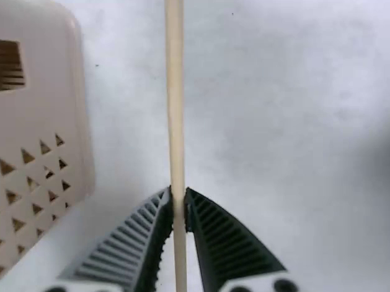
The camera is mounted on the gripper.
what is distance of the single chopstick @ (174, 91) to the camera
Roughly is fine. Somewhere near 11 cm.
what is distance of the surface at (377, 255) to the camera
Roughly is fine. Somewhere near 22 cm.
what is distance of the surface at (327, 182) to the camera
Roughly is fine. Somewhere near 20 cm.
